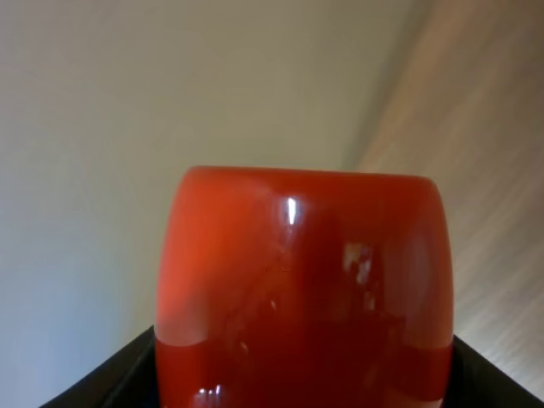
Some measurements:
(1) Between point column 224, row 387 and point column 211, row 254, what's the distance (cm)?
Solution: 2.3cm
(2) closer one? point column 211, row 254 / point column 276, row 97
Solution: point column 211, row 254
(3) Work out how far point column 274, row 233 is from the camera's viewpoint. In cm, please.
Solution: 6.8cm
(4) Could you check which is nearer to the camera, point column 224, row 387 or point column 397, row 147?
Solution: point column 224, row 387
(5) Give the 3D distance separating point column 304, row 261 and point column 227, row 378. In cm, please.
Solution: 2.4cm
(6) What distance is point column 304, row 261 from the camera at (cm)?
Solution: 6.7cm
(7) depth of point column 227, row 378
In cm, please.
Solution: 6.8cm
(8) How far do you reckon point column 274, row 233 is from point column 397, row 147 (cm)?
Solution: 17.5cm
